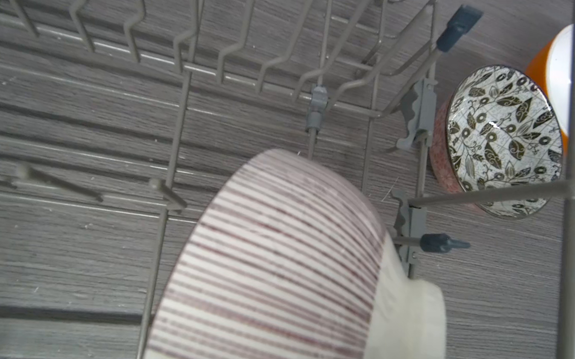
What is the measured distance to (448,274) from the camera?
25.0cm

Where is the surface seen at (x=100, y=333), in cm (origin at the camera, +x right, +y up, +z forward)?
(-12.4, -9.6, 19.1)

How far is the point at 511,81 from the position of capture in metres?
0.230

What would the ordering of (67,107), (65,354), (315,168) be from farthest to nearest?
(67,107), (65,354), (315,168)

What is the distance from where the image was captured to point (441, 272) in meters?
0.249

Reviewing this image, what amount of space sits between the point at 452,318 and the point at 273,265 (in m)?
0.260

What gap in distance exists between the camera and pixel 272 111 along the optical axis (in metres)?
0.231

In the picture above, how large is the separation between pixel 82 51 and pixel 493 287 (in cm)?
38.6

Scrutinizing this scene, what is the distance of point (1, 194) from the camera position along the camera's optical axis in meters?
0.193

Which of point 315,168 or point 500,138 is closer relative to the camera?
point 315,168

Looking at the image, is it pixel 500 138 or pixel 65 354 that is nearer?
pixel 65 354

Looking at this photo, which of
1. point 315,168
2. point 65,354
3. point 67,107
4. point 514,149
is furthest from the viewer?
point 514,149

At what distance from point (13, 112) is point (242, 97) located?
0.148 meters

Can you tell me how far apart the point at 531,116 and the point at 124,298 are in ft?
1.129

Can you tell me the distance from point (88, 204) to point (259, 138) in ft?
0.408

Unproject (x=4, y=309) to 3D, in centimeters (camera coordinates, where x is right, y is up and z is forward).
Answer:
(-17.7, -7.7, 18.4)

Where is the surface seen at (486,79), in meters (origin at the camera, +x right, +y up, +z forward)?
(0.162, 0.075, 0.229)

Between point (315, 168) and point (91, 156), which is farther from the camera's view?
point (91, 156)

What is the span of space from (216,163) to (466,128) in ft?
0.724

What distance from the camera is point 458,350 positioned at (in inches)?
9.53

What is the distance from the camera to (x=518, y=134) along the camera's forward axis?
245 mm

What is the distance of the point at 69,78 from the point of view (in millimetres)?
208

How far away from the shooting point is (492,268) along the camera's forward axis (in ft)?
0.851
